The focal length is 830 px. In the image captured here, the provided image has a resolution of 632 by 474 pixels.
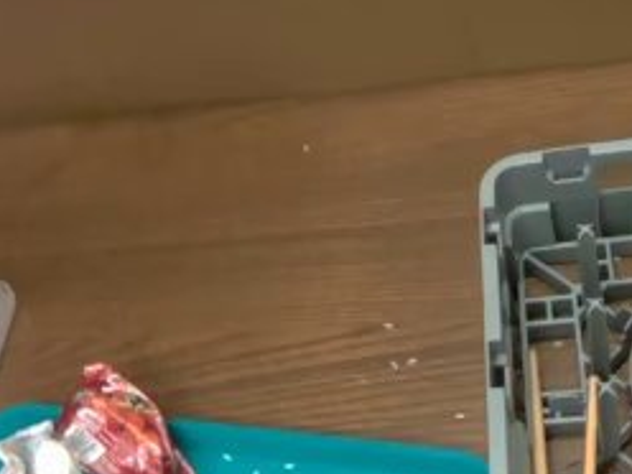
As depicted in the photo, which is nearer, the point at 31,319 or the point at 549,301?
the point at 549,301

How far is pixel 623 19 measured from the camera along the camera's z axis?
2.133 feet

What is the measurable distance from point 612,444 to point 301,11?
17.15 inches

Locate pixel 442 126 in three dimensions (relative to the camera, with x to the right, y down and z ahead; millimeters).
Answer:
(110, -94, 703)

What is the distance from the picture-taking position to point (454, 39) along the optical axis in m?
0.700

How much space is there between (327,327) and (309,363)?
0.101 ft

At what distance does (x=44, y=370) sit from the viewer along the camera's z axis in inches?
26.53

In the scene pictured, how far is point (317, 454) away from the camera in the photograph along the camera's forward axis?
1.776ft

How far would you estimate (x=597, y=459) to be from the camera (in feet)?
1.535

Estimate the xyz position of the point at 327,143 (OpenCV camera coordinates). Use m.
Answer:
(0.013, -0.081, 0.733)

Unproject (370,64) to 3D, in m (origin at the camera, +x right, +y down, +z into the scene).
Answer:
(0.051, -0.152, 0.738)

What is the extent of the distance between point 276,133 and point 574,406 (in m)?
0.384

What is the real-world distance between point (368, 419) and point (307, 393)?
0.170 feet

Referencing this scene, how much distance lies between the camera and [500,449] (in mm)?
404

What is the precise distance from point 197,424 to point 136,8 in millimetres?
369

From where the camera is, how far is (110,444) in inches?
22.47

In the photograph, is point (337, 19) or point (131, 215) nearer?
point (337, 19)

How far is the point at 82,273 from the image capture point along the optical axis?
72.8 cm

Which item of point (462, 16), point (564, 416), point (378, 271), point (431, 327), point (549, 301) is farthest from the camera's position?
point (462, 16)

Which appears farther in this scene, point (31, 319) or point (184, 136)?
point (184, 136)

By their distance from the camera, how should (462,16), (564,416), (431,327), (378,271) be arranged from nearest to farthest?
(564,416) < (431,327) < (378,271) < (462,16)

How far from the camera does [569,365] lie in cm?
52.4

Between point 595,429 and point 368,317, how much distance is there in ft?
0.643
